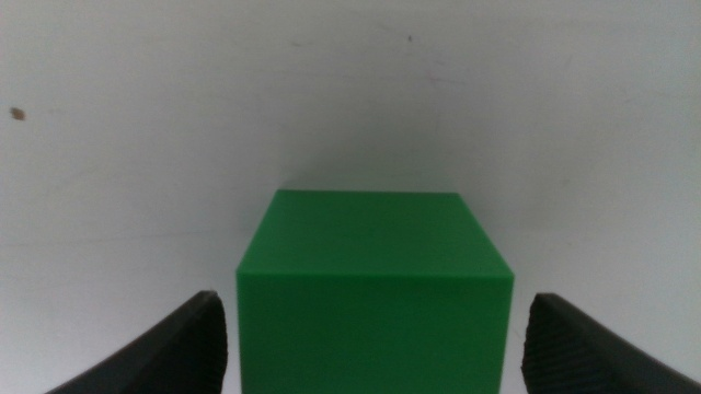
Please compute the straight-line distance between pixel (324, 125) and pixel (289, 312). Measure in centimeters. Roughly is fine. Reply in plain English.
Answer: Somewhere around 6 cm.
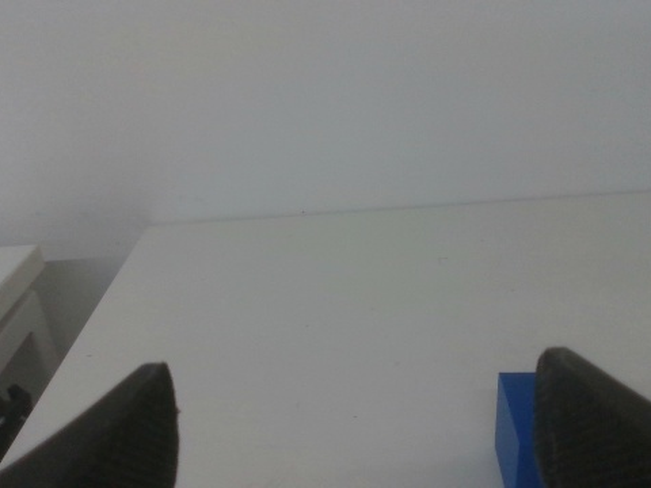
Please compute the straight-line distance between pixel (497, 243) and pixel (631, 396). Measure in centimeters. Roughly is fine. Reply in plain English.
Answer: Somewhere around 47 cm.
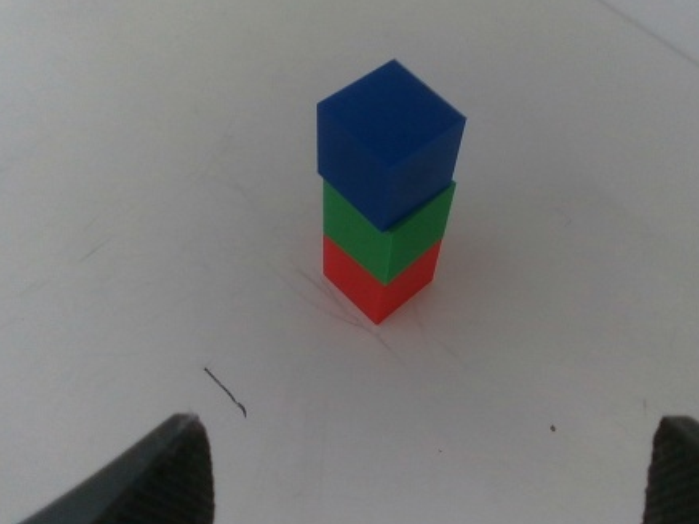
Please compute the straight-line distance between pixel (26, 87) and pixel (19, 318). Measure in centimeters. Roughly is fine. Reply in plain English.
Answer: Somewhere around 18 cm.
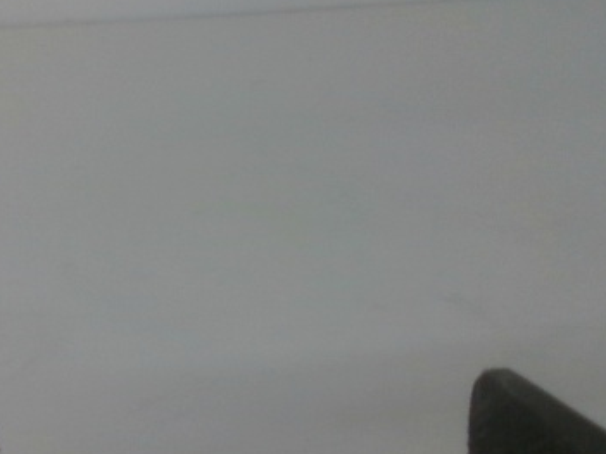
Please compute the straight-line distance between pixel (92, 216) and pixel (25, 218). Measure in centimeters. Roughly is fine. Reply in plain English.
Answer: Somewhere around 3 cm.
